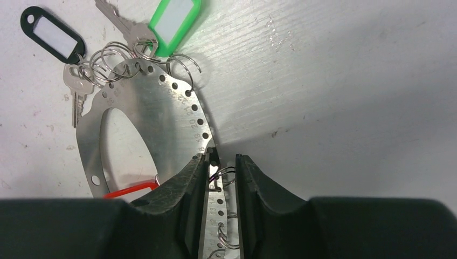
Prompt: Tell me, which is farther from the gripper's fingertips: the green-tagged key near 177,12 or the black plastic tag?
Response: The black plastic tag

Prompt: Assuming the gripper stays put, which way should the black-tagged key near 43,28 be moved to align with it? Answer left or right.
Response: Right

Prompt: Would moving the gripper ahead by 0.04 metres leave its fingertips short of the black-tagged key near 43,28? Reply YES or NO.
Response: YES

